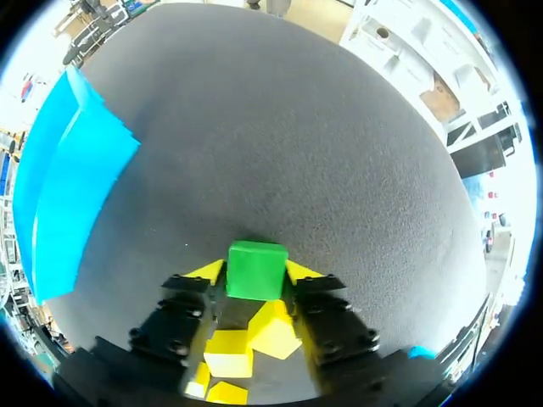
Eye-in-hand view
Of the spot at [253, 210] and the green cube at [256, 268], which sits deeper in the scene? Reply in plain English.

That's the spot at [253, 210].

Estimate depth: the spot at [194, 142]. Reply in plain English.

The spot at [194, 142] sits about 12 cm away.

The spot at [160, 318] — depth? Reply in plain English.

It's roughly 5 cm from the lens.

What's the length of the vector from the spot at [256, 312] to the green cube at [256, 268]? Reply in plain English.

Looks like 5 cm.

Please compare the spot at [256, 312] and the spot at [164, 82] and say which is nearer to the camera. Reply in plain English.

The spot at [256, 312] is closer.

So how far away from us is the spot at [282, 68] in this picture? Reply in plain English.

Roughly 13 cm.

